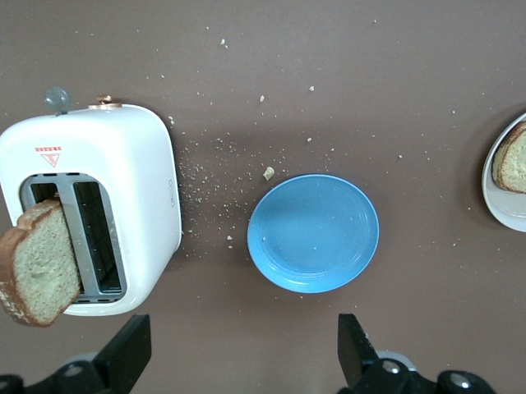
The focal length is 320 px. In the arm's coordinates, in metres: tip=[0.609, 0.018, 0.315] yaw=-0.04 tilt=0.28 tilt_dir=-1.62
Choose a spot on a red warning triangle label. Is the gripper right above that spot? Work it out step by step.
Red warning triangle label: pixel (52, 158)
Going straight down, the gripper lands at: (258, 164)
Gap right in the picture ≈ -0.187 m
Gap up in the picture ≈ 0.051 m
Picture right, in the arm's axes = (cos(yaw), sin(yaw)) = (cos(-0.04), sin(-0.04)) = (0.999, -0.040)
Picture up, in the arm's axes = (-sin(yaw), cos(yaw)) = (0.040, 0.999)
Move = gap right × picture right + gap up × picture up = -0.187 × (0.999, -0.040) + 0.051 × (0.040, 0.999) = (-0.185, 0.058) m
Goal = tip + move = (0.609, 0.018) + (-0.185, 0.058) = (0.424, 0.076) m
Distance to move = √((-0.185)² + 0.058²) = 0.194 m
Lined up (within 0.02 m)? 0.194 ≥ 0.02, so no
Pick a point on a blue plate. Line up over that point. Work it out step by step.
Blue plate: pixel (315, 229)
Going straight down, the gripper lands at: (258, 164)
Gap right in the picture ≈ 0.085 m
Gap up in the picture ≈ -0.104 m
Picture right, in the arm's axes = (cos(yaw), sin(yaw)) = (cos(-0.04), sin(-0.04)) = (0.999, -0.040)
Picture up, in the arm's axes = (-sin(yaw), cos(yaw)) = (0.040, 0.999)
Move = gap right × picture right + gap up × picture up = 0.085 × (0.999, -0.040) + (-0.104) × (0.040, 0.999) = (0.081, -0.107) m
Goal = tip + move = (0.609, 0.018) + (0.081, -0.107) = (0.690, -0.089) m
Distance to move = √(0.081² + (-0.107)²) = 0.134 m
Lined up before moving (within 0.02 m)? 0.134 ≥ 0.02, so no
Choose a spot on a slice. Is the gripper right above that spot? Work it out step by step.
Slice: pixel (39, 271)
Going straight down, the gripper lands at: (258, 164)
Gap right in the picture ≈ -0.199 m
Gap up in the picture ≈ -0.046 m
Picture right, in the arm's axes = (cos(yaw), sin(yaw)) = (cos(-0.04), sin(-0.04)) = (0.999, -0.040)
Picture up, in the arm's axes = (-sin(yaw), cos(yaw)) = (0.040, 0.999)
Move = gap right × picture right + gap up × picture up = -0.199 × (0.999, -0.040) + (-0.046) × (0.040, 0.999) = (-0.201, -0.038) m
Goal = tip + move = (0.609, 0.018) + (-0.201, -0.038) = (0.408, -0.020) m
Distance to move = √((-0.201)² + (-0.038)²) = 0.205 m
Lined up (within 0.02 m)? 0.205 ≥ 0.02, so no
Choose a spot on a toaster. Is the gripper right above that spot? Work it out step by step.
Toaster: pixel (103, 155)
Going straight down, the gripper lands at: (258, 164)
Gap right in the picture ≈ -0.141 m
Gap up in the picture ≈ 0.051 m
Picture right, in the arm's axes = (cos(yaw), sin(yaw)) = (cos(-0.04), sin(-0.04)) = (0.999, -0.040)
Picture up, in the arm's axes = (-sin(yaw), cos(yaw)) = (0.040, 0.999)
Move = gap right × picture right + gap up × picture up = -0.141 × (0.999, -0.040) + 0.051 × (0.040, 0.999) = (-0.139, 0.057) m
Goal = tip + move = (0.609, 0.018) + (-0.139, 0.057) = (0.470, 0.075) m
Distance to move = √((-0.139)² + 0.057²) = 0.150 m
Lined up (within 0.02 m)? 0.150 ≥ 0.02, so no
